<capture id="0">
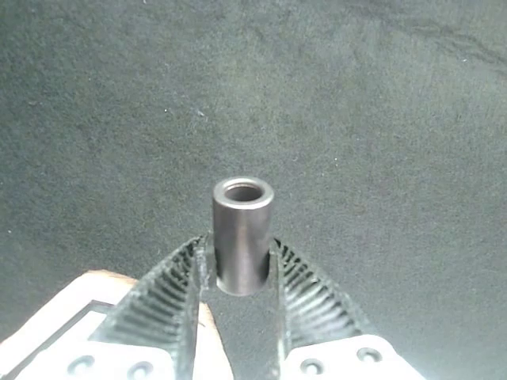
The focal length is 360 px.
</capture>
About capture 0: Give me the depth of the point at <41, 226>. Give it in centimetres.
20.1 centimetres

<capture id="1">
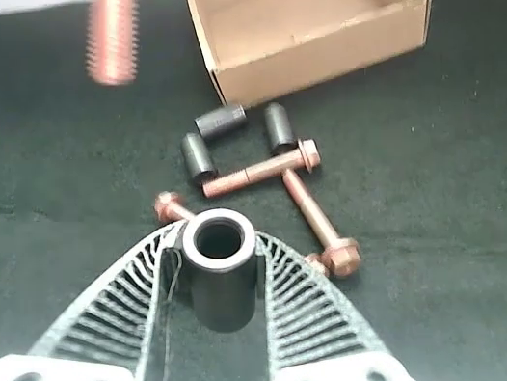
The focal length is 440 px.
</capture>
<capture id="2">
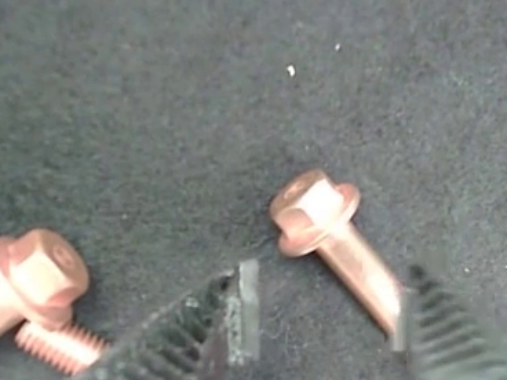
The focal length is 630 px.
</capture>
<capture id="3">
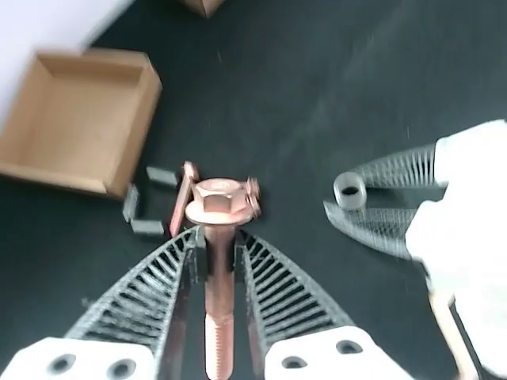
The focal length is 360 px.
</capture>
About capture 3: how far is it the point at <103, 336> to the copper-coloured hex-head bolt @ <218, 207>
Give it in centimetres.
5.4 centimetres

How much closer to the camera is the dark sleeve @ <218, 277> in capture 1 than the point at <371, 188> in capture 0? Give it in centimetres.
13.2 centimetres

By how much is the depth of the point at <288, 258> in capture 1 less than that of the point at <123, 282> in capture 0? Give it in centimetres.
9.1 centimetres

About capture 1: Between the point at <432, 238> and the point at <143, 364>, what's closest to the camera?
the point at <143, 364>

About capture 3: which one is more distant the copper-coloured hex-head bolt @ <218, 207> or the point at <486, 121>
the point at <486, 121>

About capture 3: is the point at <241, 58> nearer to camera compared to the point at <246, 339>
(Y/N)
N

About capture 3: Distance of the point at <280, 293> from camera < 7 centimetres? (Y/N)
N

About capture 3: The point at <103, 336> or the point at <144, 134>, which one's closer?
the point at <103, 336>

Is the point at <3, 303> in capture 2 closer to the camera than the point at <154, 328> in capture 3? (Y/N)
N

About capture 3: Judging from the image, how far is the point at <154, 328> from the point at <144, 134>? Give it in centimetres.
36.2 centimetres

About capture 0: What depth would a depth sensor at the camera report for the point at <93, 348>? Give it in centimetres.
7.7 centimetres

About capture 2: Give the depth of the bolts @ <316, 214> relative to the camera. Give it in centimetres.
13.8 centimetres

